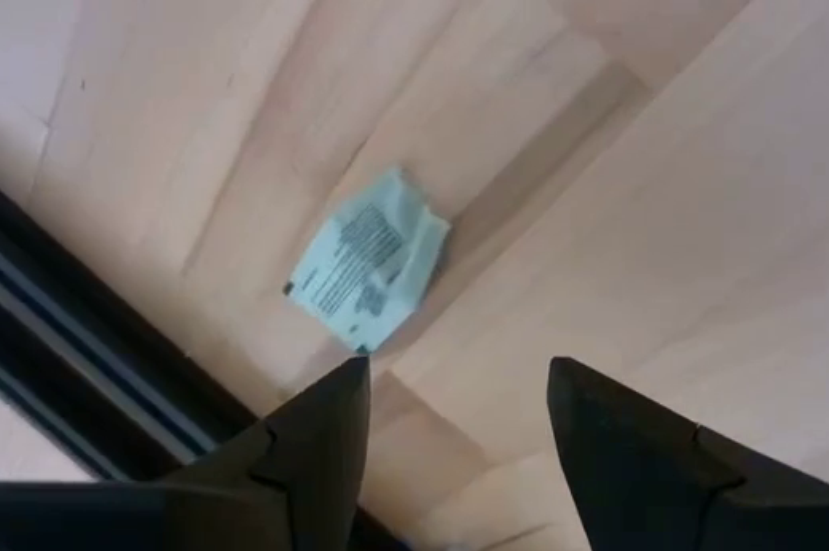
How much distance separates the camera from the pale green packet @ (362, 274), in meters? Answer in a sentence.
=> From the lens, the pale green packet @ (362, 274) is about 0.145 meters away.
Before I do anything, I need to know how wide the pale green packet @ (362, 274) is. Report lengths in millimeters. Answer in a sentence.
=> From the image, the width of the pale green packet @ (362, 274) is estimated at 35 millimeters.
